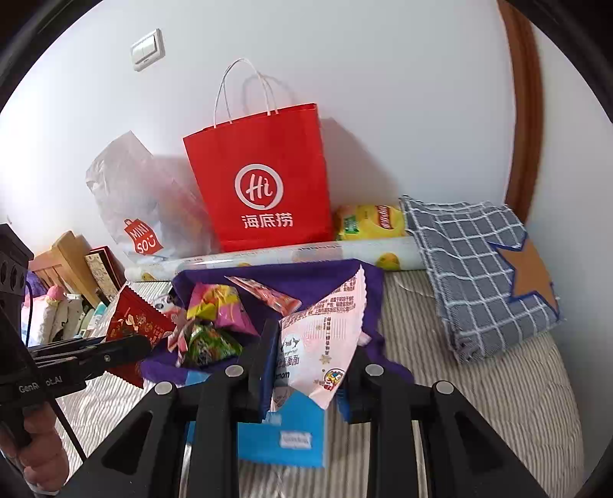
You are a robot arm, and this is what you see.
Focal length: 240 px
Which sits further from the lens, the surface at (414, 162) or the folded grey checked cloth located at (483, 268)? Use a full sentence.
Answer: Of the folded grey checked cloth located at (483, 268) and the surface at (414, 162), the one with the larger depth is the surface at (414, 162).
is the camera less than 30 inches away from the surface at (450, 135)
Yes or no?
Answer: yes
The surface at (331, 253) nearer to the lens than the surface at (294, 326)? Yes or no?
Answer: no
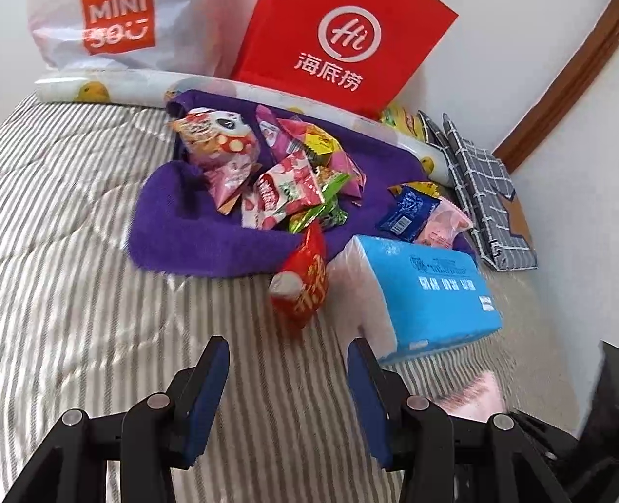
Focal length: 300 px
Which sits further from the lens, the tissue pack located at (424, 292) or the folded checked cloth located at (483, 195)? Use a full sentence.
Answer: Of the folded checked cloth located at (483, 195) and the tissue pack located at (424, 292), the one with the larger depth is the folded checked cloth.
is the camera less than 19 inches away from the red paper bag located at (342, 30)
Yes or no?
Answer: yes
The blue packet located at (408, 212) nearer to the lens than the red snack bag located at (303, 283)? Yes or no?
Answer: no
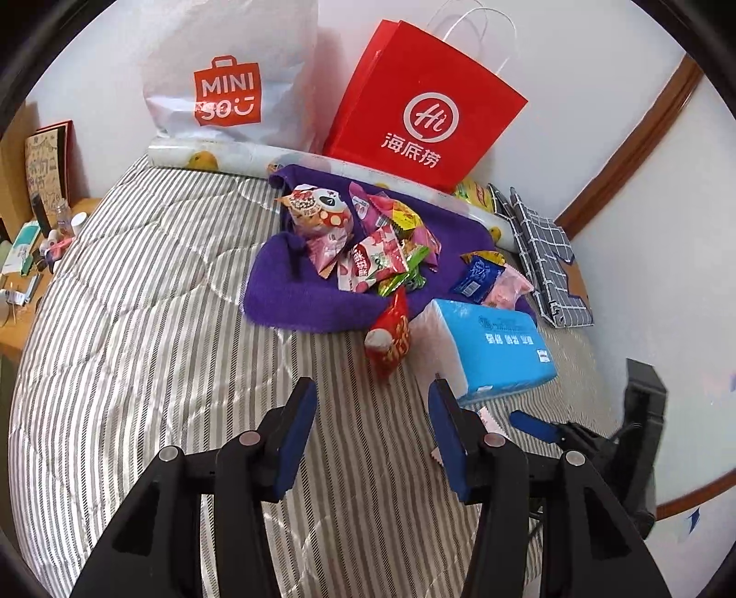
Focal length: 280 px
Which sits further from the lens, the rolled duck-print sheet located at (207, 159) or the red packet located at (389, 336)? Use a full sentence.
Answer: Of the red packet located at (389, 336) and the rolled duck-print sheet located at (207, 159), the one with the larger depth is the rolled duck-print sheet.
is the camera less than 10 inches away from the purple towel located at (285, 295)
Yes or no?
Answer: yes
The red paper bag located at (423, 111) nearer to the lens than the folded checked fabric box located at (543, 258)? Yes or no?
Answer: yes
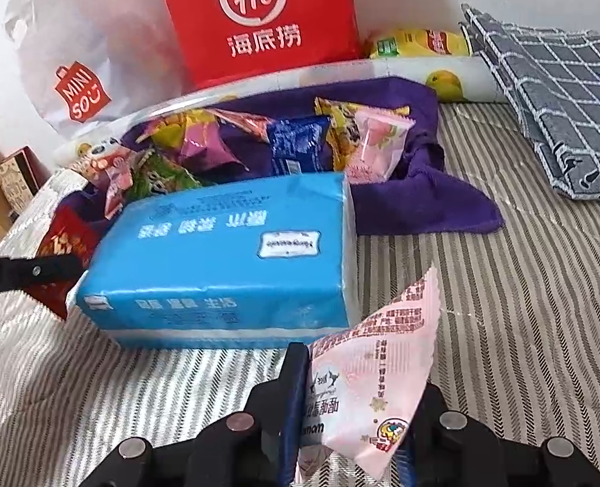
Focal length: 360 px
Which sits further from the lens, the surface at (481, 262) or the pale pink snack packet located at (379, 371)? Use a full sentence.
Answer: Of the pale pink snack packet located at (379, 371) and the surface at (481, 262), the one with the larger depth is the surface at (481, 262).
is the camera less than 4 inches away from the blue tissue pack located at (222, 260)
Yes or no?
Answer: no
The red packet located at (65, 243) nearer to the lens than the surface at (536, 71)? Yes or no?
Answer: yes
